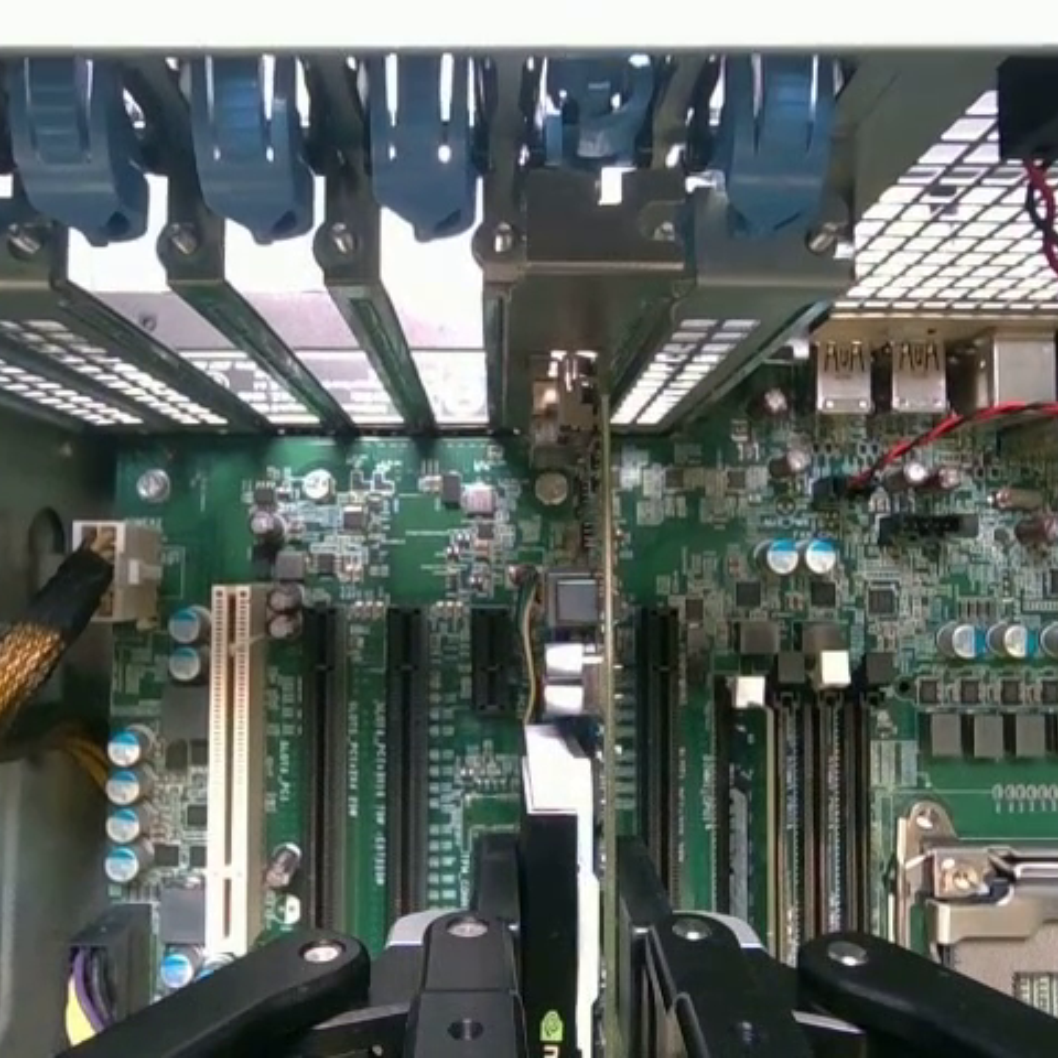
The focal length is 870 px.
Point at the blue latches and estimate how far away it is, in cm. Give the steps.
Position in the image: (254, 155)
Edge pixels: (197, 156), (300, 140)
Span in the image = √((300 - 197)² + (156 - 140)²) = 104 px
True span ≈ 1.1 cm
Depth = focal length × true span / span in the image = 870 × 1.1 / 104 = 9.2 cm
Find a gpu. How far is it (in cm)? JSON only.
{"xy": [567, 662], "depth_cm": 15.5}
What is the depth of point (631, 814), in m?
0.21
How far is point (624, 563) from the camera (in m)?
0.22
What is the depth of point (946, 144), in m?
0.12
